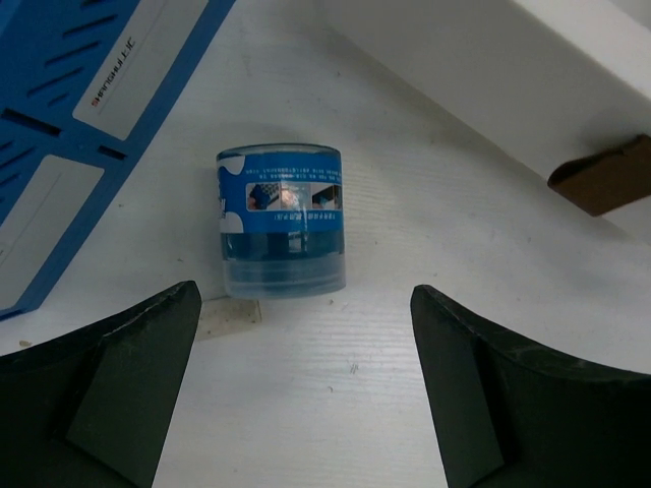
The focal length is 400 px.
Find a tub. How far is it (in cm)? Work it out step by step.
Position in the image: (283, 220)
Endpoints: (278, 143), (284, 297)
Size in the image = √((284 − 278)² + (297 − 143)²) = 154 px
Real size ≈ 7.0 cm
Depth = focal length × real size ÷ size in the image = 400 × 7.0 ÷ 154 = 18.2 cm
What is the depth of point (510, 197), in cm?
25.0
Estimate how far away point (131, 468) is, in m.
0.098
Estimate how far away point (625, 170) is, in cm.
12.4
